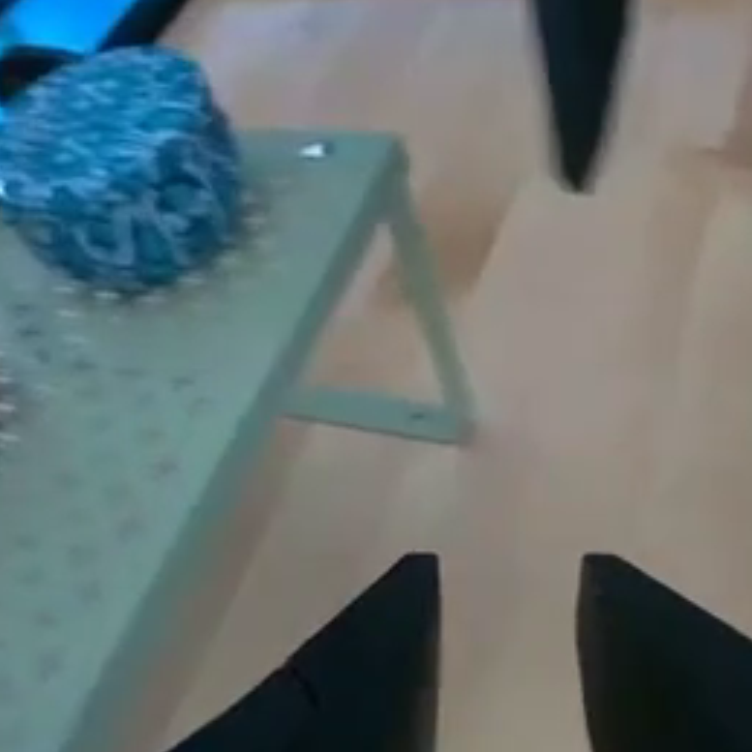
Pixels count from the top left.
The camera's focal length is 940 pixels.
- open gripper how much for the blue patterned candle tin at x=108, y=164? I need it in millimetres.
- The blue patterned candle tin at x=108, y=164: about 61 mm.
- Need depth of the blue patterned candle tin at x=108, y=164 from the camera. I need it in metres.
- 0.232 m.
